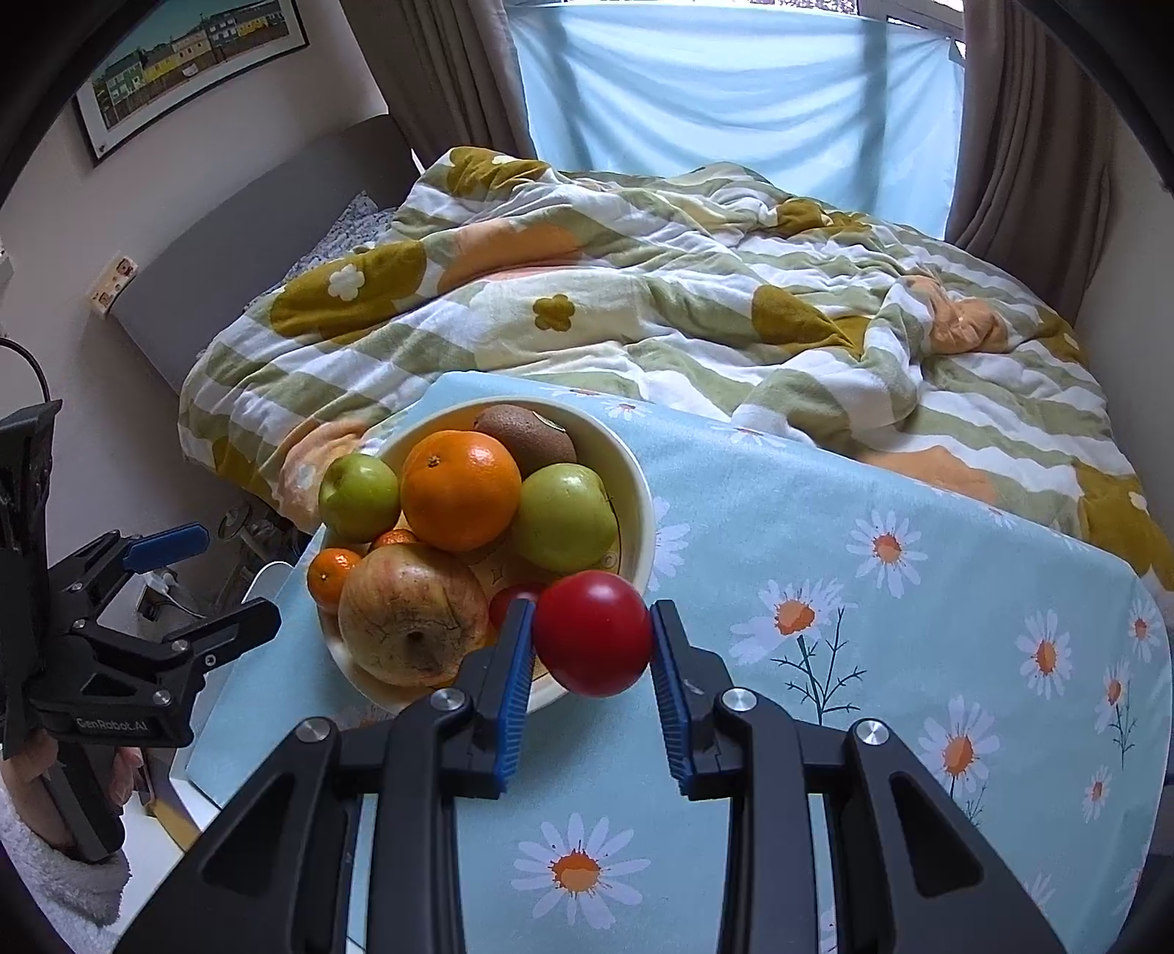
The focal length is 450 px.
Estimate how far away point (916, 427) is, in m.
0.474
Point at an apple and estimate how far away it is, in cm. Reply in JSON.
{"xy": [360, 488], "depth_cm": 22.3}
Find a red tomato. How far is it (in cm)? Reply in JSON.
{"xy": [593, 627], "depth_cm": 10.4}
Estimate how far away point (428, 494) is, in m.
0.186
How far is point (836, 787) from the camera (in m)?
0.062
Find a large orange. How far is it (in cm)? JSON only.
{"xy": [458, 481], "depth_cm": 18.5}
